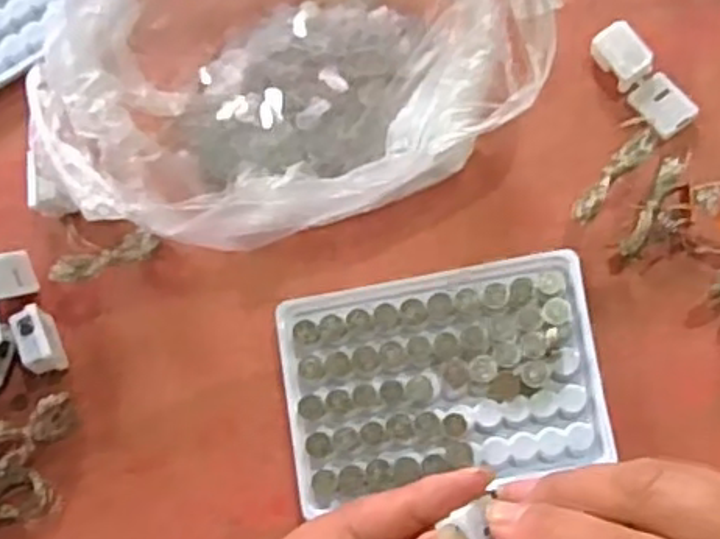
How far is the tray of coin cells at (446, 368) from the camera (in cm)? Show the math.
Endpoints: (286, 411), (597, 355)
Actual span ~ 13.3 cm
Apparent span = sqrt((597 - 286)**2 + (411 - 355)**2) = 316 px
Focal length ~ 890 px
Depth = focal length * actual span / apparent span = 890 * 13.3 / 316 = 37.5 cm
